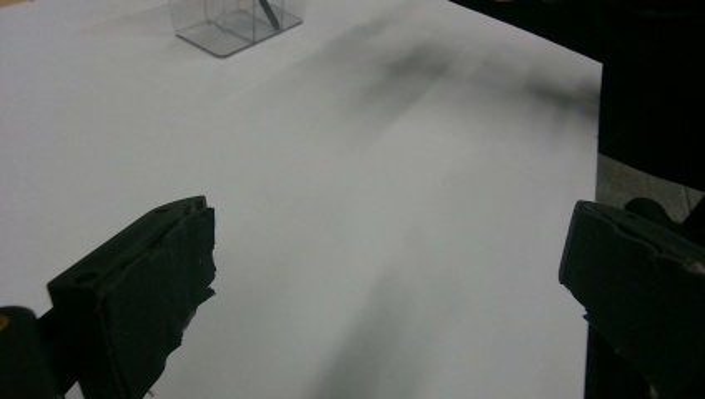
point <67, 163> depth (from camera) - 21.2 centimeters
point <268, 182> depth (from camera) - 23.3 centimeters
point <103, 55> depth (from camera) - 28.9 centimeters
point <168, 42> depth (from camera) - 31.9 centimeters
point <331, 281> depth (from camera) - 19.5 centimeters
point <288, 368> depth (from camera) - 16.2 centimeters
